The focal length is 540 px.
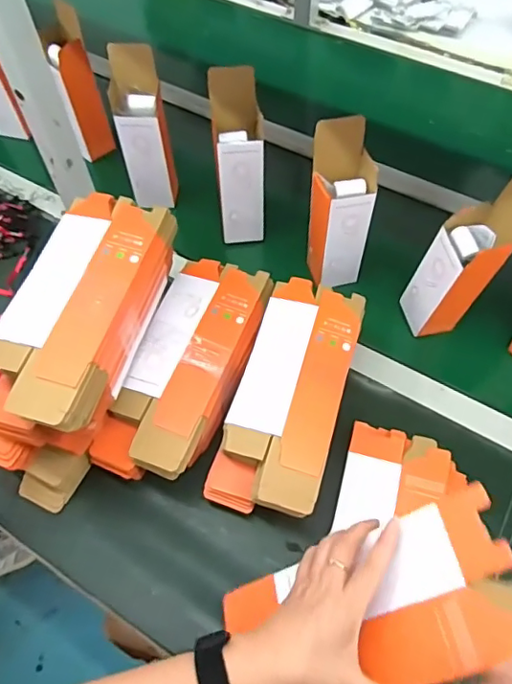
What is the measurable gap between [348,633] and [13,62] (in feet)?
2.271

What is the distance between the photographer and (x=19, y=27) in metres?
0.616

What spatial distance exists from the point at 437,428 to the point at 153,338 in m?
0.369

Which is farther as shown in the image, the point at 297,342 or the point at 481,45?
the point at 481,45

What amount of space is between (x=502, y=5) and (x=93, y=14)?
1017 mm

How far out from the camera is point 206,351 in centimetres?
64.6

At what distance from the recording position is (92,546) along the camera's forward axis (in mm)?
623

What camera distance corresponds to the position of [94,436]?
0.633 m

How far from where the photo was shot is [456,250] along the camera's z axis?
0.626m

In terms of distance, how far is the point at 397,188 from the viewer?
3.046 feet

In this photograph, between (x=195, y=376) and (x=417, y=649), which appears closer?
(x=417, y=649)

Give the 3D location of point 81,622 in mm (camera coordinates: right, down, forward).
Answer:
(-391, 628, 1213)

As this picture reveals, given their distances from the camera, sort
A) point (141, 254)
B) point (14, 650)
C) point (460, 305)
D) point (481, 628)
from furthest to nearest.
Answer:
point (14, 650) → point (460, 305) → point (141, 254) → point (481, 628)

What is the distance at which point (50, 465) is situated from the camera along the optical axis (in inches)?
24.33

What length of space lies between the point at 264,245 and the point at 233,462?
39.0 cm

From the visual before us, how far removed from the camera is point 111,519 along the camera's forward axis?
641 mm

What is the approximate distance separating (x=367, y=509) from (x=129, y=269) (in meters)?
0.376

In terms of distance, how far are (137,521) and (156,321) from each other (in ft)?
0.786

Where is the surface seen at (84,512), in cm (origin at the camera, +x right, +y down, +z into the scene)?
(-20.3, 20.2, 64.3)

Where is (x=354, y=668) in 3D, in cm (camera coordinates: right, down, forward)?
(7.1, 23.4, 38.8)

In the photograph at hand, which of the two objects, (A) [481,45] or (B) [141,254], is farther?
(A) [481,45]

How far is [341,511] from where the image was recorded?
0.608 metres

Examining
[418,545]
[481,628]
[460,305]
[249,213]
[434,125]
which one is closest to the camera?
[481,628]
